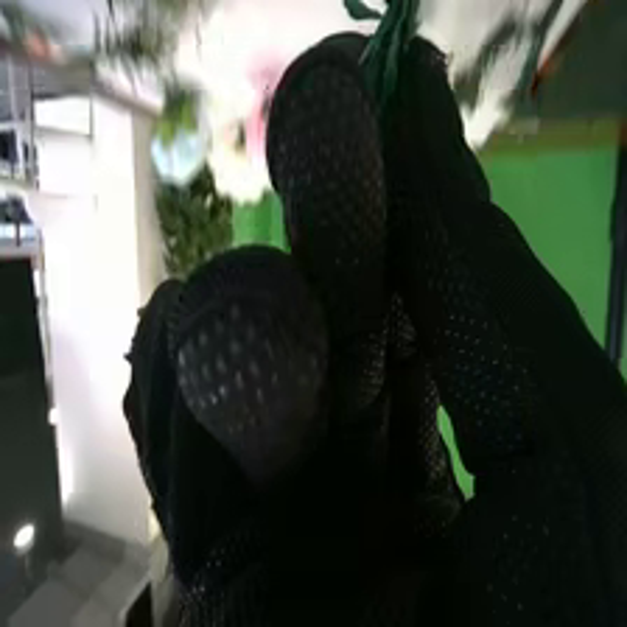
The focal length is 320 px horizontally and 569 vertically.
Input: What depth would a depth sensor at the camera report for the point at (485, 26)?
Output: Approximately 0.6 ft
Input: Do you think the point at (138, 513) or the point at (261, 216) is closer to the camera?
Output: The point at (261, 216)
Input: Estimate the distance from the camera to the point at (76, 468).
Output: Approximately 10.2 ft
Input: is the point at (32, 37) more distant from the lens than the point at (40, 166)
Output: No
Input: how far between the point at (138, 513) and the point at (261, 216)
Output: Approximately 8.3 ft
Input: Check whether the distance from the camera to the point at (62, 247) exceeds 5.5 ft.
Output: Yes
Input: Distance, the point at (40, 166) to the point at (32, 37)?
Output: Approximately 11.1 ft
